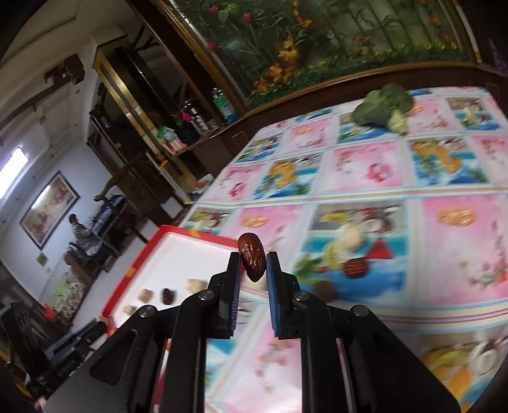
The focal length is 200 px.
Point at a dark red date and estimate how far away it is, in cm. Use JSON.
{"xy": [252, 260], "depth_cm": 11.5}
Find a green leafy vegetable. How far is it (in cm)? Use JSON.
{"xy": [384, 106], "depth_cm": 25.2}
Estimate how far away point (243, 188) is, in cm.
41.5
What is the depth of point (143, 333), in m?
0.051
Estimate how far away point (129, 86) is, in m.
1.500
